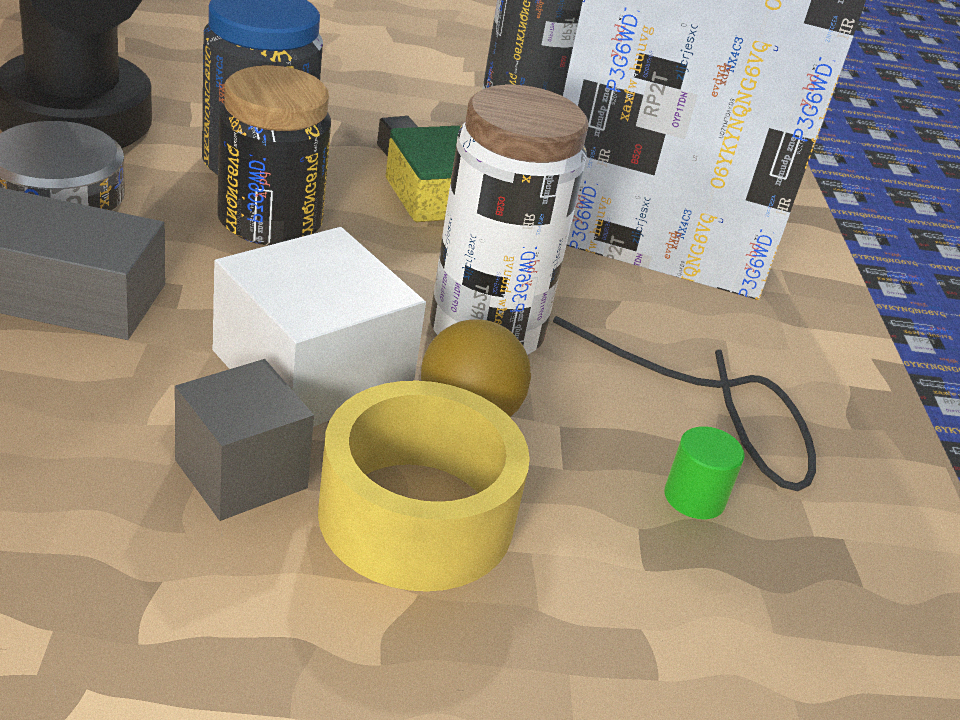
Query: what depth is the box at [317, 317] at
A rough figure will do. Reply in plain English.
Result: From where the picture was taken, the box at [317, 317] is about 0.61 meters away.
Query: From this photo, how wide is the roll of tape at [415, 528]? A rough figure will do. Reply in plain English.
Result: The width of the roll of tape at [415, 528] is 0.09 meters.
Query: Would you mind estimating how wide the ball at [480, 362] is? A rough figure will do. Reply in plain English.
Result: A gripper closing on the ball at [480, 362] needs an opening of about 0.06 meters.
